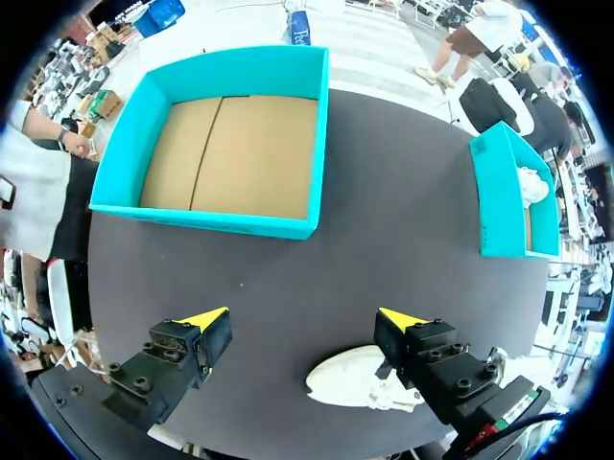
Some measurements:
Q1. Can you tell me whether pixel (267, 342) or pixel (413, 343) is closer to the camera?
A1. pixel (413, 343)

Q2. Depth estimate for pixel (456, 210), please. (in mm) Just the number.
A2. 349

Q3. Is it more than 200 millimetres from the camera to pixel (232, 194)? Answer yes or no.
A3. Yes

